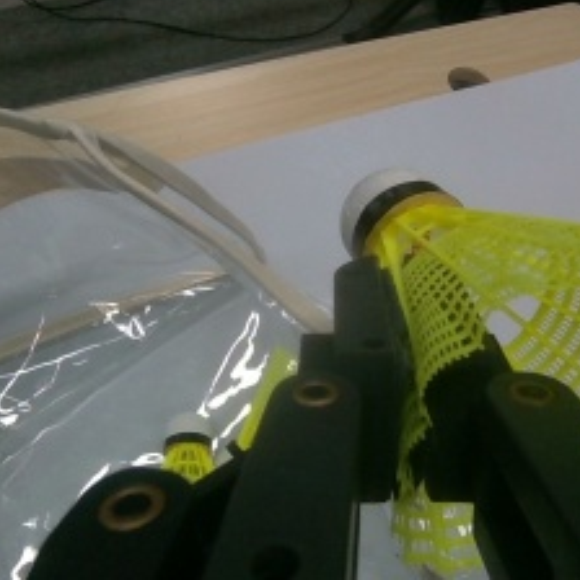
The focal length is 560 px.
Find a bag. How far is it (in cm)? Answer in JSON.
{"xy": [45, 304], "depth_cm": 35.2}
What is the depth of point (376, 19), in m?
1.594
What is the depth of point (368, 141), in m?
0.481
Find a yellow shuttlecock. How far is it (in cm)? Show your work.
Position in the image: (190, 457)
Endpoints: (164, 446), (211, 446)
Size in the image = 211 - 164 = 47 px
Physical size ≈ 2.5 cm
Distance from the camera = focal length × physical size / size in the image = 560 × 2.5 / 47 = 29.8 cm
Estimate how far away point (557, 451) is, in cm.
6.1
